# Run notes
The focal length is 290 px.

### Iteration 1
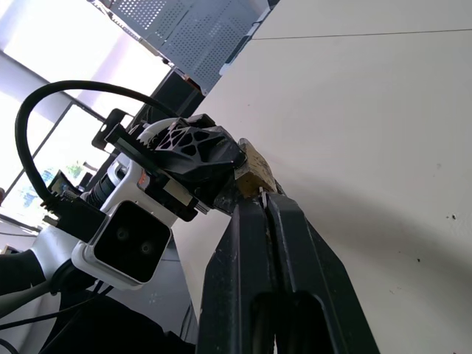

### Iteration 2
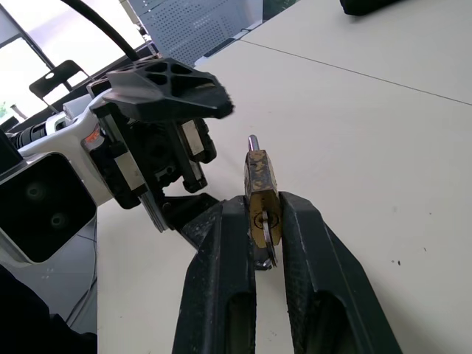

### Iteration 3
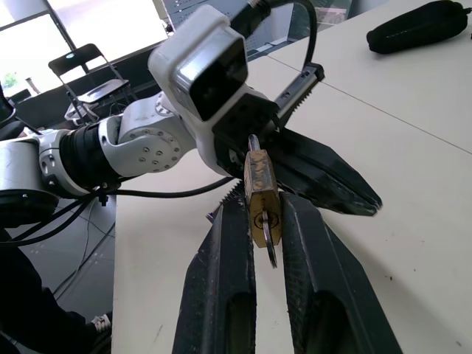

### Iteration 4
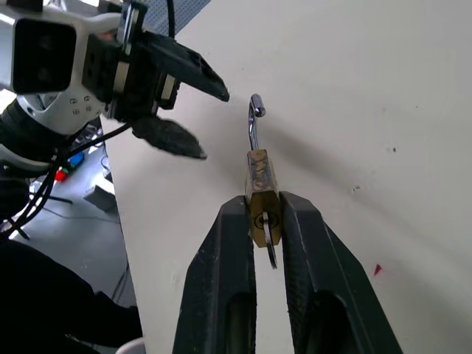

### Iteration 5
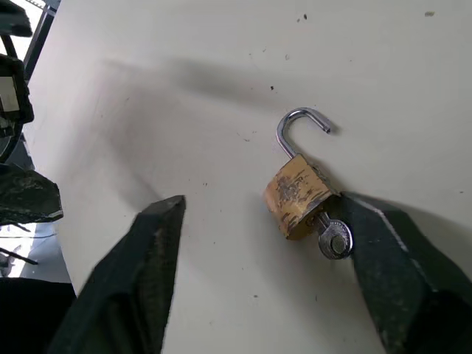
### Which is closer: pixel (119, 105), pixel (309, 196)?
In the comparison between pixel (119, 105) and pixel (309, 196), the closer to the camera is pixel (309, 196).

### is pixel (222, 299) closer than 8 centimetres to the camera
no

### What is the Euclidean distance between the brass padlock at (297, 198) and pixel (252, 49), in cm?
The estimated distance from pixel (252, 49) to the brass padlock at (297, 198) is 8.8 centimetres.

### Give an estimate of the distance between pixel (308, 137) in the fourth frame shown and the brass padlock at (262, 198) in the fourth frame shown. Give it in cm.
The actual distance between pixel (308, 137) in the fourth frame shown and the brass padlock at (262, 198) in the fourth frame shown is close to 15.9 centimetres.

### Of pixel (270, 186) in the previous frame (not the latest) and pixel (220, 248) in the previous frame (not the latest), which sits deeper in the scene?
Ranking pixel (270, 186) in the previous frame (not the latest) and pixel (220, 248) in the previous frame (not the latest) by depth, the farther comes out as pixel (270, 186) in the previous frame (not the latest).

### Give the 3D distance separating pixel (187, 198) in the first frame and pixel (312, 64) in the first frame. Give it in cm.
Straight-line distance, pixel (187, 198) in the first frame to pixel (312, 64) in the first frame: 31.1 centimetres.

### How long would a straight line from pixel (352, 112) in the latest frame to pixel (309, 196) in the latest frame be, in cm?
The estimated distance from pixel (309, 196) in the latest frame to pixel (352, 112) in the latest frame is 3.6 centimetres.

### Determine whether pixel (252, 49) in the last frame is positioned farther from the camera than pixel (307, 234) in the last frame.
yes

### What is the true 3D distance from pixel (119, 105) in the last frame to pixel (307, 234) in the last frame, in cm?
A straight line from pixel (119, 105) in the last frame to pixel (307, 234) in the last frame would be 19.9 centimetres long.

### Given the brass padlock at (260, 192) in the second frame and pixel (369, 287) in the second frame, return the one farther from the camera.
Of the brass padlock at (260, 192) in the second frame and pixel (369, 287) in the second frame, the one with the larger depth is the brass padlock at (260, 192) in the second frame.

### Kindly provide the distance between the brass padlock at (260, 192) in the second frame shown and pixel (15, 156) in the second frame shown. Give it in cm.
Measured point to point, the brass padlock at (260, 192) in the second frame shown and pixel (15, 156) in the second frame shown are 12.1 centimetres apart.

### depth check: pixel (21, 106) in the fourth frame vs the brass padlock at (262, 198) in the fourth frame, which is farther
Comparing the brass padlock at (262, 198) in the fourth frame and pixel (21, 106) in the fourth frame, the more distant object is pixel (21, 106) in the fourth frame.

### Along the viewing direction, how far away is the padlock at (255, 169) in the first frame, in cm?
The depth of the padlock at (255, 169) in the first frame is 11.7 centimetres.

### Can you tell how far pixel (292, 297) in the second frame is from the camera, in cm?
The distance from the camera to pixel (292, 297) in the second frame is 7.1 centimetres.

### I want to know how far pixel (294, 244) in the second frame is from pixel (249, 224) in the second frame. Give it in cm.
Pixel (294, 244) in the second frame and pixel (249, 224) in the second frame sit about 1.5 centimetres from each other.

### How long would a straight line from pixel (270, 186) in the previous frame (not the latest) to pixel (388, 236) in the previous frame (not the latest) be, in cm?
The vector from pixel (270, 186) in the previous frame (not the latest) to pixel (388, 236) in the previous frame (not the latest) has a length of 10.5 centimetres.

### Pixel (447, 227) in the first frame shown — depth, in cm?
Pixel (447, 227) in the first frame shown has a depth from the camera of 17.6 centimetres.

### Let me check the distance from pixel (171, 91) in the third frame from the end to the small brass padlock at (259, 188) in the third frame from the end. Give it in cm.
Measured in 3D, the distance from pixel (171, 91) in the third frame from the end to the small brass padlock at (259, 188) in the third frame from the end is 8.6 centimetres.

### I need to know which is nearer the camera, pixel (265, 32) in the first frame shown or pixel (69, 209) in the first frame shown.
Out of pixel (265, 32) in the first frame shown and pixel (69, 209) in the first frame shown, closest to the camera is pixel (69, 209) in the first frame shown.

